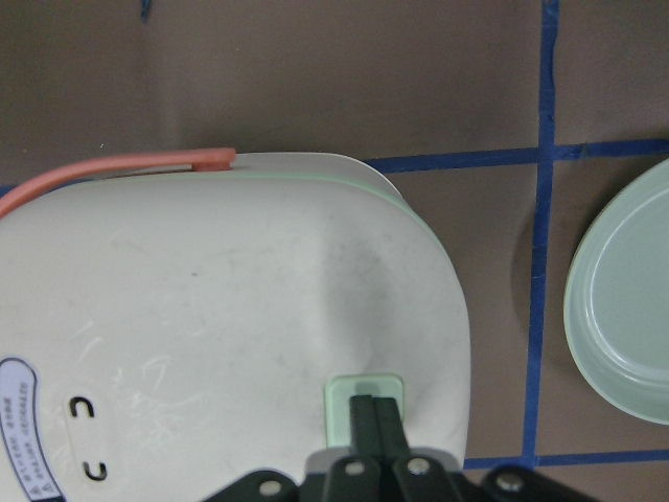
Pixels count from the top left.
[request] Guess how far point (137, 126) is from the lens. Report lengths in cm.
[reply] About 31.4 centimeters from the camera.
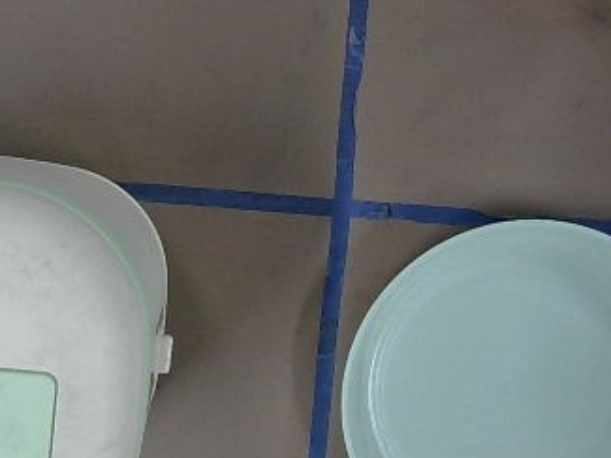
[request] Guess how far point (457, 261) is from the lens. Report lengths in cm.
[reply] About 47.6 centimeters from the camera.
